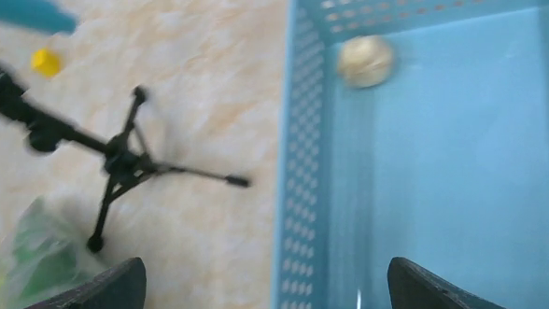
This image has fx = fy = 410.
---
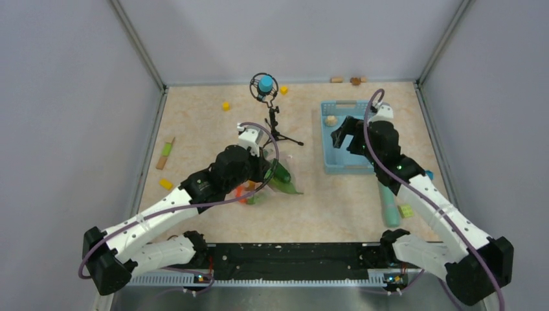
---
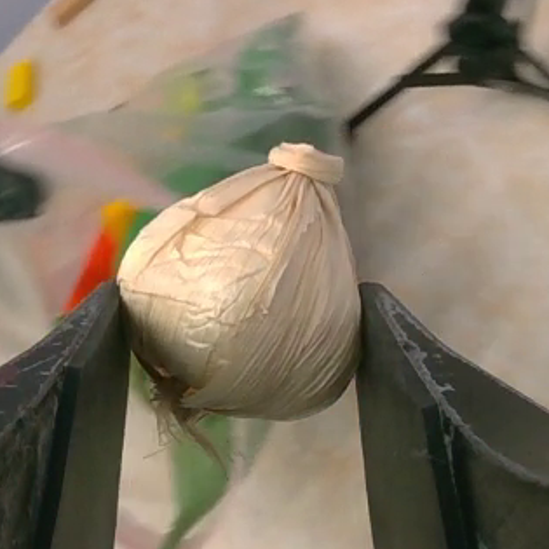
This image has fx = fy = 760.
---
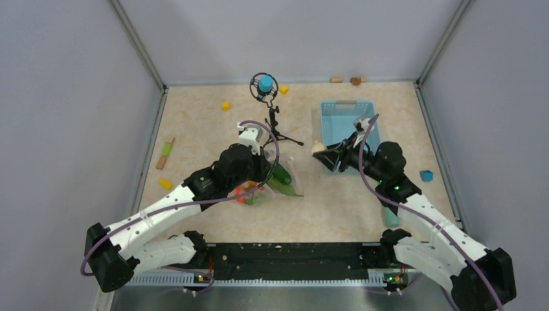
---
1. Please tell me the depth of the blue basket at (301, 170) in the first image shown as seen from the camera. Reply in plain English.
The blue basket at (301, 170) in the first image shown has a depth from the camera of 32 centimeters.
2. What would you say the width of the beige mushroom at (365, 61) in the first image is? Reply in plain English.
A gripper closing on the beige mushroom at (365, 61) in the first image needs an opening of about 5 centimeters.
